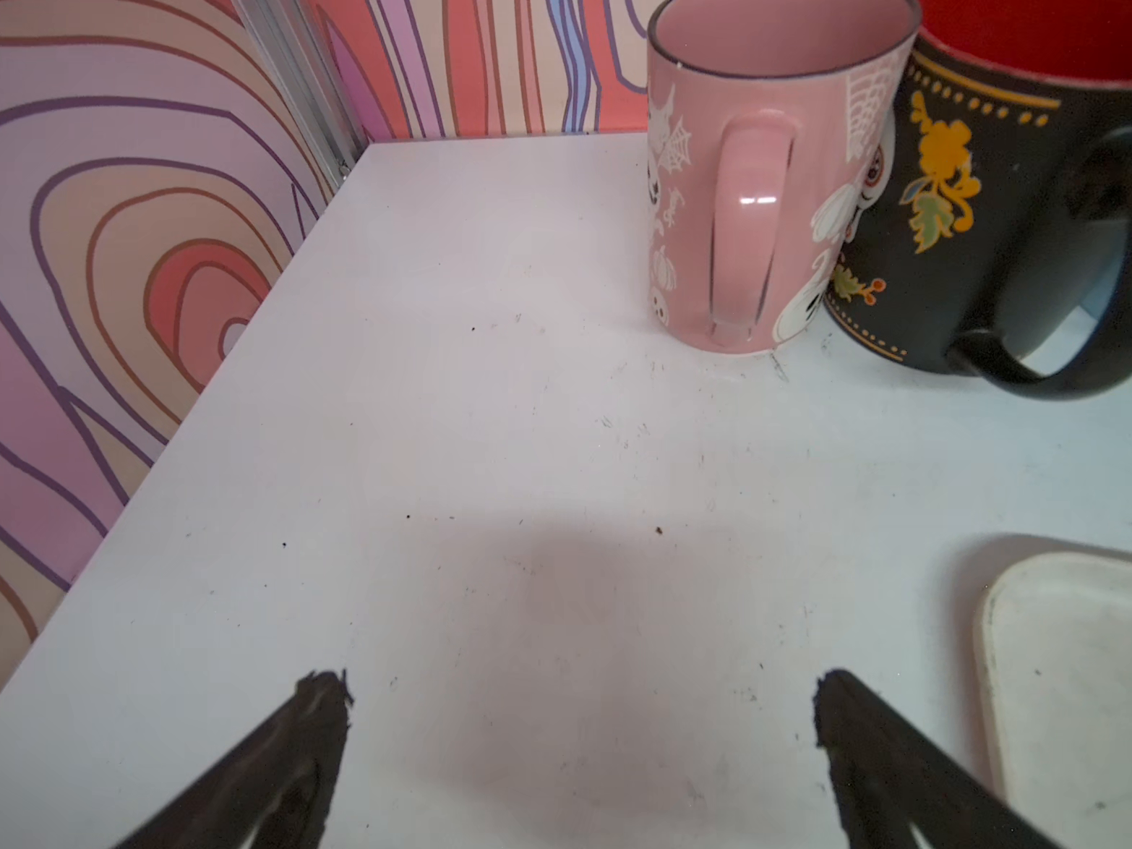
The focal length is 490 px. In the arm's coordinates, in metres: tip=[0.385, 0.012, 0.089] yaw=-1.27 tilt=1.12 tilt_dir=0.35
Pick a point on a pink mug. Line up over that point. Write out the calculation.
Pink mug: at (748, 189)
Where the gripper would land: (604, 755)
Gap right in the image ≈ 0.050 m
Gap up in the image ≈ 0.112 m
Image right, in the arm's axes = (cos(yaw), sin(yaw)) = (cos(-1.27), sin(-1.27)) = (0.296, -0.955)
Image up, in the arm's axes = (-sin(yaw), cos(yaw)) = (0.955, 0.296)
Move = gap right * image right + gap up * image up = 0.050 * (0.296, -0.955) + 0.112 * (0.955, 0.296) = (0.122, -0.015) m
Goal = tip + move = (0.385, 0.012) + (0.122, -0.015) = (0.507, -0.003) m
Length of the move = sqrt(0.122^2 + (-0.015)^2) = 0.123 m
Lined up already (within 0.02 m)? 0.123 >= 0.02, so no
